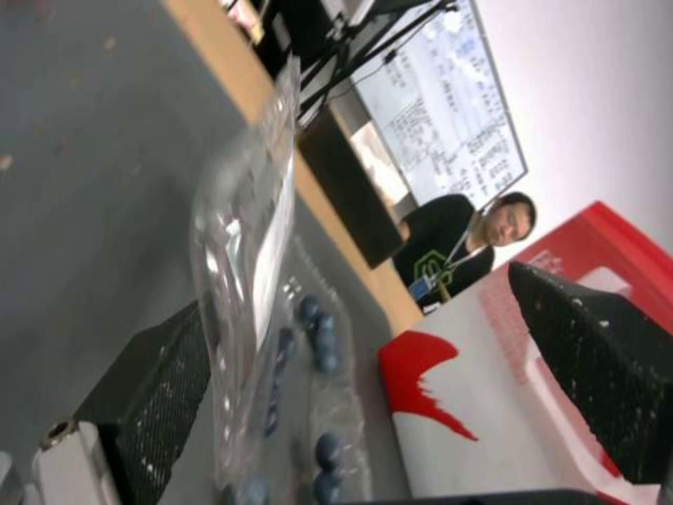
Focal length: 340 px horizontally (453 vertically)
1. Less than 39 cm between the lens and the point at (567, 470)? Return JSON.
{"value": true}
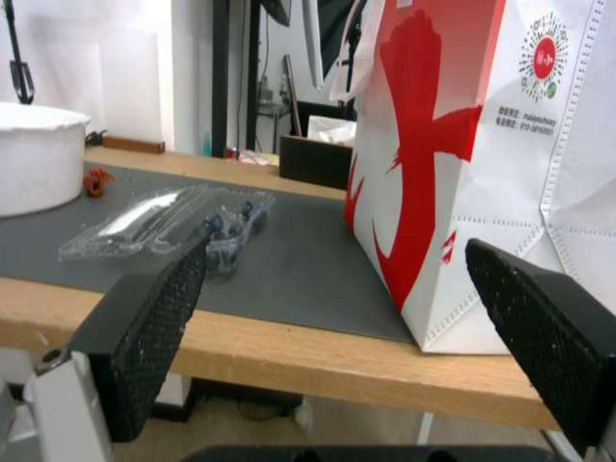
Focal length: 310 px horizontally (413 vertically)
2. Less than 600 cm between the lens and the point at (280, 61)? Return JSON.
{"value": true}
